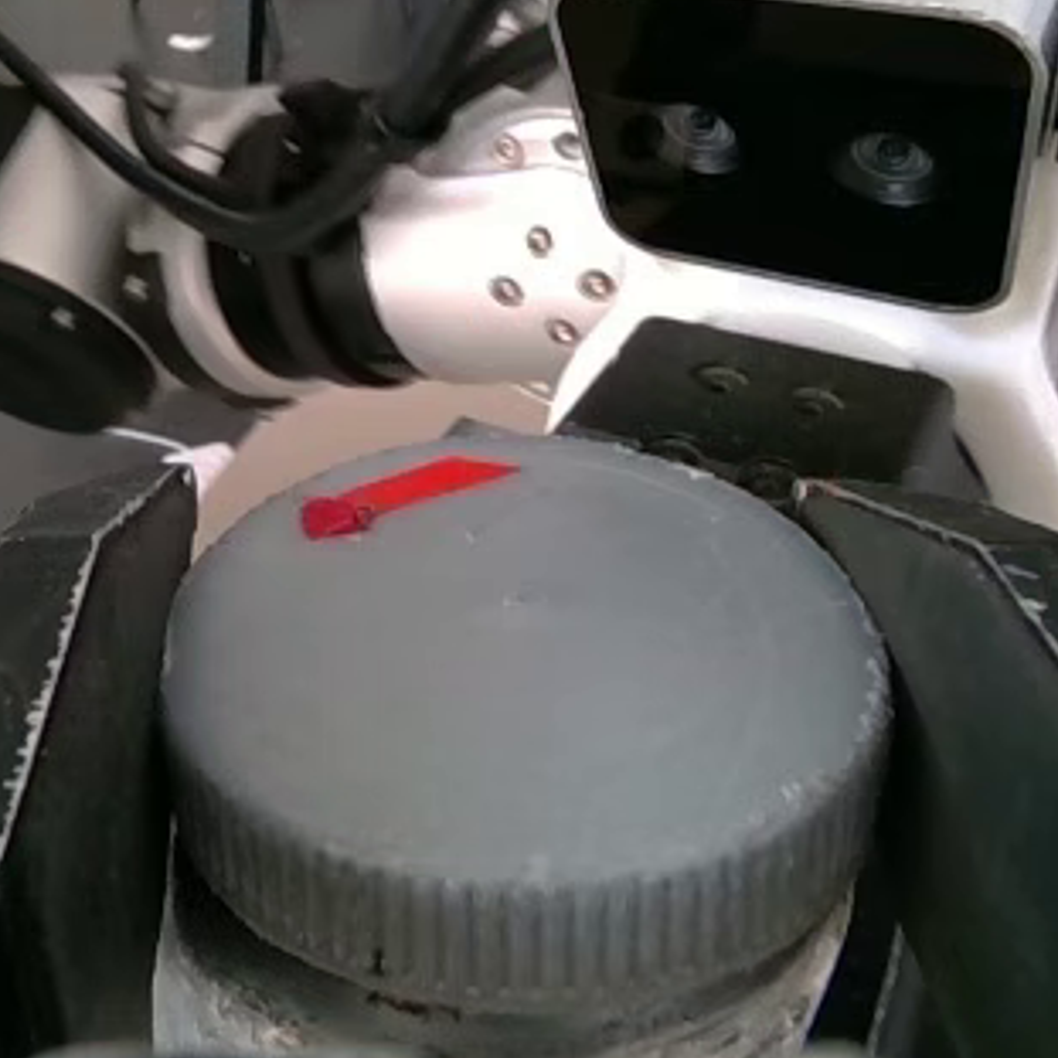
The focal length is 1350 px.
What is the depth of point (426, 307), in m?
0.25
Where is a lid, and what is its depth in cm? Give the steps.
Location: (529, 743)
Edge pixels: (168, 722), (886, 722)
Apparent span = 886 − 168 = 718 px
Actual span ≈ 4.2 cm
Depth = focal length × actual span / apparent span = 1350 × 4.2 / 718 = 7.9 cm
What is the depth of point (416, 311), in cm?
25.3
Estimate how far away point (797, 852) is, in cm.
7.3
